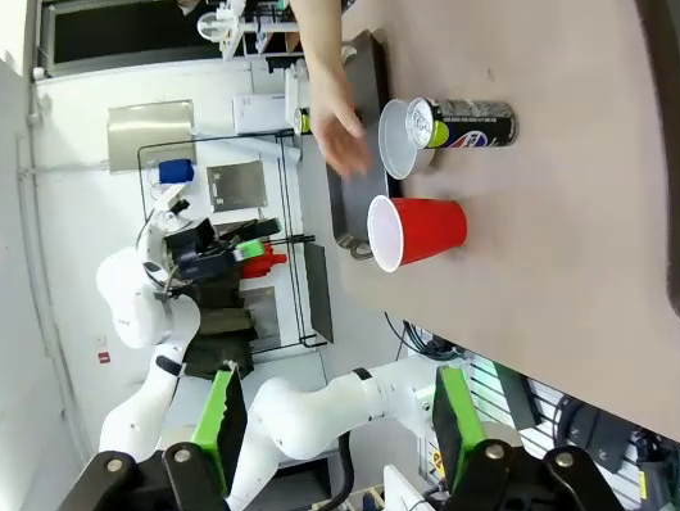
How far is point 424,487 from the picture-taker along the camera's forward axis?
1.167 m

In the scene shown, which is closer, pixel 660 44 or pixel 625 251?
pixel 660 44

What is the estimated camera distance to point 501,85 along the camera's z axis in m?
0.482

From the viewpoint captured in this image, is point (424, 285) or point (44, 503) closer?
point (424, 285)

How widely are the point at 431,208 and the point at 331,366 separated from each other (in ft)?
12.560

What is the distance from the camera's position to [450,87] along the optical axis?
0.575 metres

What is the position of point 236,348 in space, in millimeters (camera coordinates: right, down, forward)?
(-948, 856, 4157)

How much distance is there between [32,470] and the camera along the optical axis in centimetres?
261.0

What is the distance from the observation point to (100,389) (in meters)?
3.740

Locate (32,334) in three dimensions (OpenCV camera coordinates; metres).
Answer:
(-2.423, 0.623, 3.090)

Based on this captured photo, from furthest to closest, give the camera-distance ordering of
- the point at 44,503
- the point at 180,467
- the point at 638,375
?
the point at 44,503 → the point at 638,375 → the point at 180,467

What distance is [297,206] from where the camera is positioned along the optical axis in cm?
405.6

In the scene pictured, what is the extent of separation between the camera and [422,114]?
0.443 meters

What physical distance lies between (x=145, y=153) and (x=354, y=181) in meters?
3.261

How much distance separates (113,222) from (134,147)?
659 mm

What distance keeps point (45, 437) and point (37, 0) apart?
3.681 m

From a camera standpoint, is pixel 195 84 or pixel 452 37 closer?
pixel 452 37

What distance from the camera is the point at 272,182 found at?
12.952 ft

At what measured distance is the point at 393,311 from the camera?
849 millimetres

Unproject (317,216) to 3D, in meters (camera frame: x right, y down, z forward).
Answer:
(-0.187, -0.326, 3.875)

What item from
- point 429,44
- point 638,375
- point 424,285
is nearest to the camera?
point 638,375

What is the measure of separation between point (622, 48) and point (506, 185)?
0.718ft

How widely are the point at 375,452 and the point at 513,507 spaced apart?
359.7 centimetres
